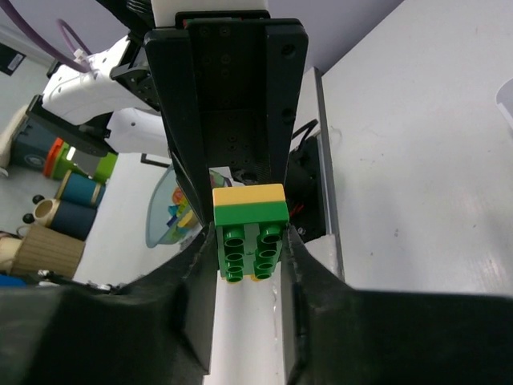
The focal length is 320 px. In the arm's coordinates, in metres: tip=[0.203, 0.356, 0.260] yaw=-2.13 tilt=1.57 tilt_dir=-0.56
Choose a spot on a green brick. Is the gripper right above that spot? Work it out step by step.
Green brick: pixel (249, 240)
Spot straight below the gripper: (251, 229)
Offset right in the picture ≈ 0.000 m
Offset up in the picture ≈ -0.006 m
Picture right, in the arm's axes = (cos(yaw), sin(yaw)) = (cos(-2.13), sin(-2.13)) = (-0.531, -0.848)
Picture up, in the arm's axes = (-sin(yaw), cos(yaw)) = (0.848, -0.531)
Move = offset right × picture right + offset up × picture up = 0.000 × (-0.531, -0.848) + (-0.006) × (0.848, -0.531) = (-0.005, 0.003) m
New position = tip + move = (0.203, 0.356) + (-0.005, 0.003) = (0.198, 0.359) m
Length of the move = √((-0.005)² + 0.003²) = 0.006 m
Lined up (within 0.02 m)? 0.006 < 0.02, so yes
